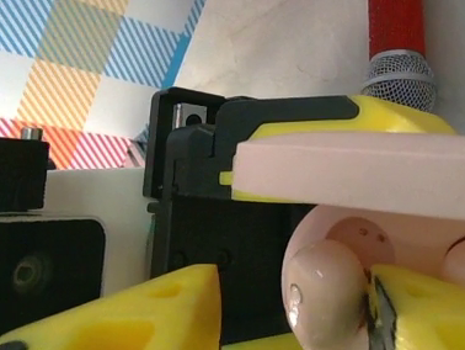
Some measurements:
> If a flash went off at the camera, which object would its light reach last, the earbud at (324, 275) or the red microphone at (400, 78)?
the red microphone
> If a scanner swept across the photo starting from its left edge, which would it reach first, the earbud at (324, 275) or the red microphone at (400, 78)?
the earbud
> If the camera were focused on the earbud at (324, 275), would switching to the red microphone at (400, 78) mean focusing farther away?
yes
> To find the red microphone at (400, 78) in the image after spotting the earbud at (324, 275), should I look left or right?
right
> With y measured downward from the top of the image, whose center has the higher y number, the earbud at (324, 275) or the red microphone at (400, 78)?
the earbud
